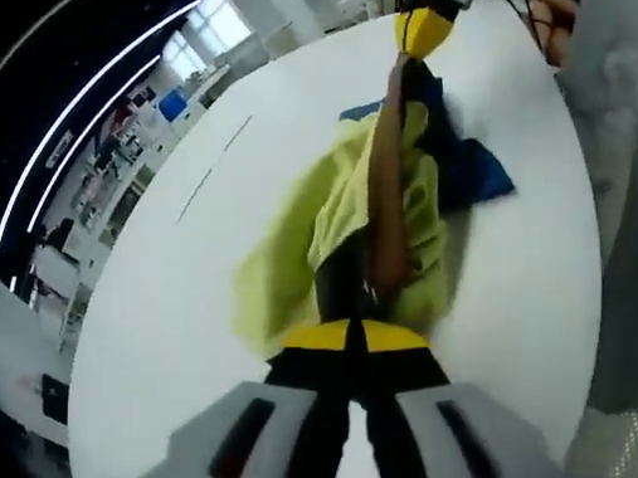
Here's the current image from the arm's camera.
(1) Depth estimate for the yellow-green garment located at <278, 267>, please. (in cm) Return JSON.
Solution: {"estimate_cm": 16.0}
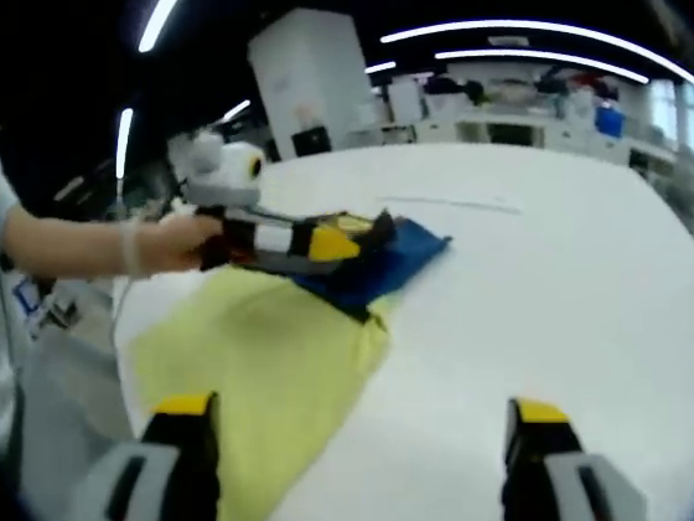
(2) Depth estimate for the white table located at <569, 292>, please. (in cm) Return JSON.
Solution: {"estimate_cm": 19.6}
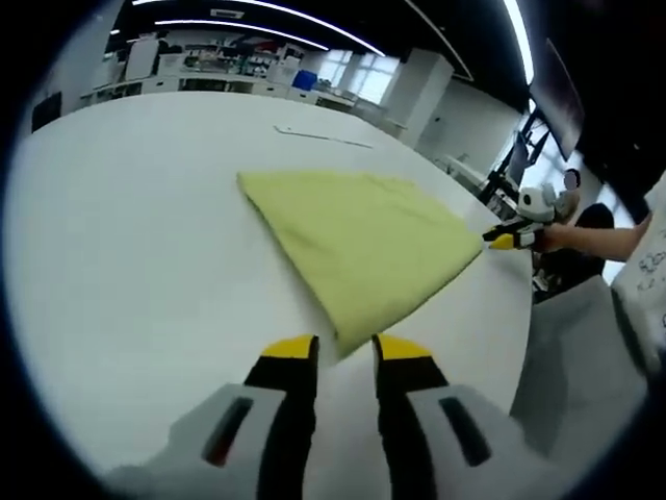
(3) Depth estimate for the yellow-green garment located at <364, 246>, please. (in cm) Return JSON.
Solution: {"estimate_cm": 22.0}
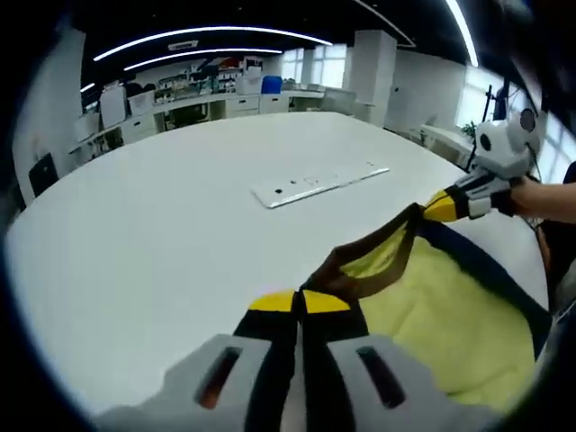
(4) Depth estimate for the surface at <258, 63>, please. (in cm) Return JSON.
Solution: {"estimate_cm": 386.3}
